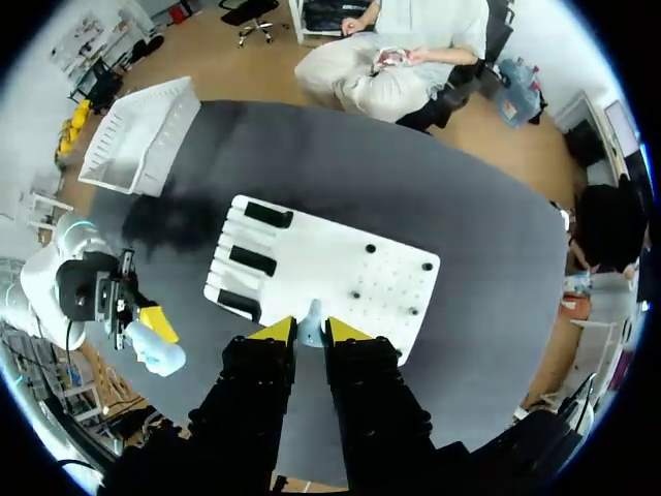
Can you tell how far the surface at (221, 314) is from the camera? Use a full sentence.
Judging by eye, the surface at (221, 314) is 28.3 cm from the camera.
the surface at (329, 254) further than 20 cm from cam
Reply YES or NO.
YES
I need to know which of the surface at (474, 96) and the surface at (226, 151) is farther from the camera. Use a full sentence.
Of the surface at (474, 96) and the surface at (226, 151), the one sitting further away is the surface at (474, 96).
